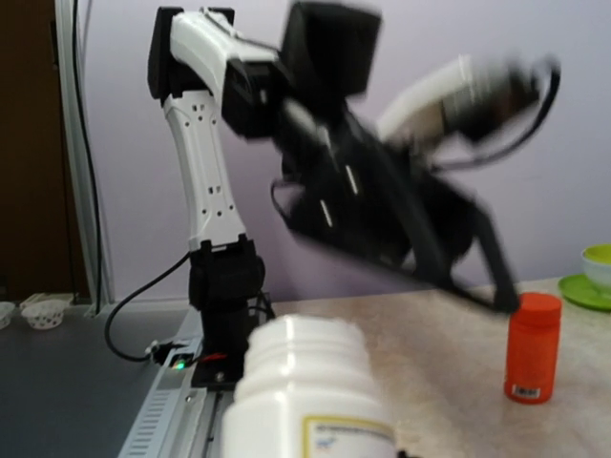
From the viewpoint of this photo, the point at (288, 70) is 12.8in away.
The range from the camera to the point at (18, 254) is 33.7in.
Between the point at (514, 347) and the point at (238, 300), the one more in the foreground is the point at (514, 347).
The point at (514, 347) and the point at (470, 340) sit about 6.1in from each other.
